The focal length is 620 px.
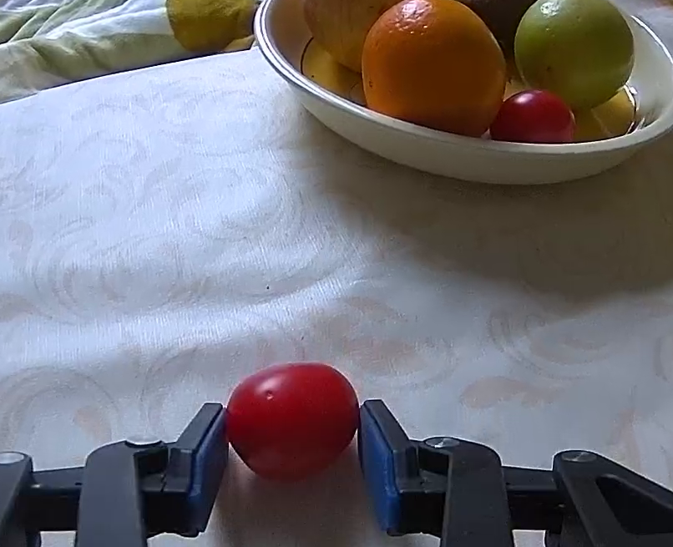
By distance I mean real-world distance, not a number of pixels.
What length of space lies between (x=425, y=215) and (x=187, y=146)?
10.3 cm

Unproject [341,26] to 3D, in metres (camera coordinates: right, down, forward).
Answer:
(0.003, -0.101, 0.242)

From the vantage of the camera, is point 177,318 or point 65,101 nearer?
point 177,318

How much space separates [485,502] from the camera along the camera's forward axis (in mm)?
85

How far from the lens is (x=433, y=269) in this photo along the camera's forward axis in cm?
20.4

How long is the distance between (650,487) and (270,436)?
8.1 cm

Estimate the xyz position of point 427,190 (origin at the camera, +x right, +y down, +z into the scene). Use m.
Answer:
(0.034, -0.031, 0.230)

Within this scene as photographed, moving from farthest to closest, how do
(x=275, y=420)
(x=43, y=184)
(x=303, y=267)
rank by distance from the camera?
(x=43, y=184) → (x=303, y=267) → (x=275, y=420)

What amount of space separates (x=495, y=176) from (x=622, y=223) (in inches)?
2.22

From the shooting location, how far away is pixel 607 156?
203 millimetres

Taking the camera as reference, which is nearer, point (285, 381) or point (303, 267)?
point (285, 381)

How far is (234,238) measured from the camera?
0.213m

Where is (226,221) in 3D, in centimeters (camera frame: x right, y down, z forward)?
(-3.9, -1.8, 21.8)

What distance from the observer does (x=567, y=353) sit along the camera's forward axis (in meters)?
0.183

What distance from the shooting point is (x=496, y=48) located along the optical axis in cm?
20.8

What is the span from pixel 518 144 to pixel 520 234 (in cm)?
3.5

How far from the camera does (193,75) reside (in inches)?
11.27

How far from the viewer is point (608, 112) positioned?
0.831 feet

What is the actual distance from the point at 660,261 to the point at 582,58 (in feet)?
0.286

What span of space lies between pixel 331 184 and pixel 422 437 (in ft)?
0.349

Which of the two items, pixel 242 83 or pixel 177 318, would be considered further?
pixel 242 83

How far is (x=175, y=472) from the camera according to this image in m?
0.105

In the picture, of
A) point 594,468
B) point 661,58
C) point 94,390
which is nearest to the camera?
point 594,468
